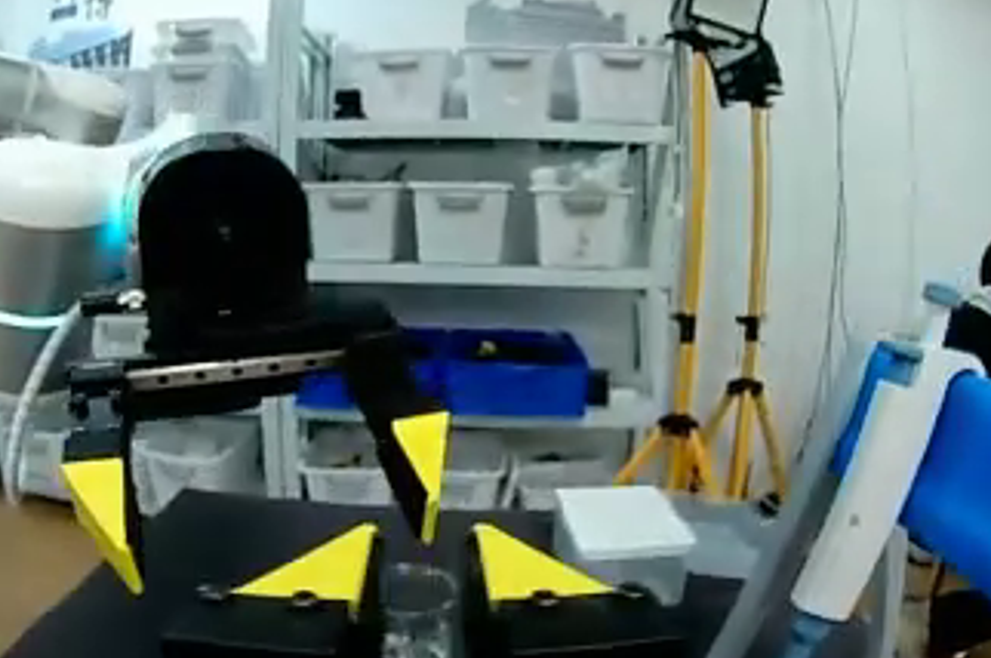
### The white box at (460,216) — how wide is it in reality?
0.24 metres

